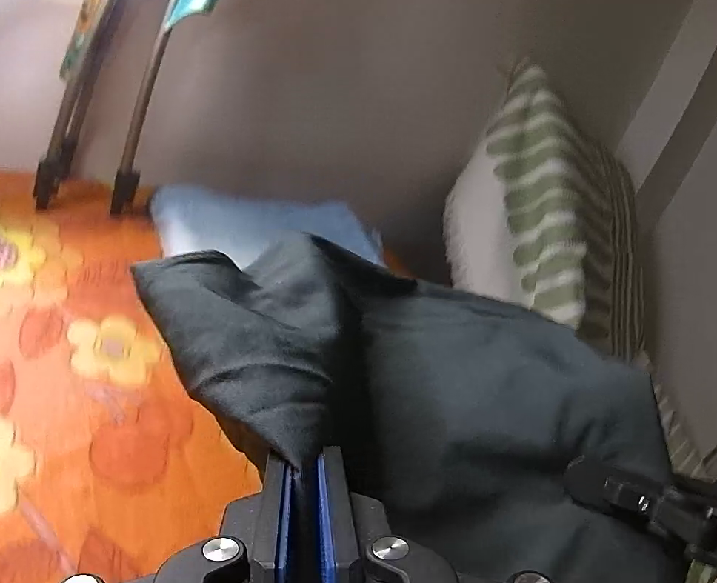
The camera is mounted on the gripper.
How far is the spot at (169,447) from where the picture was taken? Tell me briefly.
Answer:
The distance from the camera to the spot at (169,447) is 253 millimeters.
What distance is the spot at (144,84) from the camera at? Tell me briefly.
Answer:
The estimated depth of the spot at (144,84) from the camera is 374 millimeters.
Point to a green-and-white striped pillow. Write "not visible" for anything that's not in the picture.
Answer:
(543,197)
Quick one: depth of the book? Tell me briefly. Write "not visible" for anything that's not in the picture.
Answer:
not visible
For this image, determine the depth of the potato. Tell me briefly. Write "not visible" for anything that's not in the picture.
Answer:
not visible
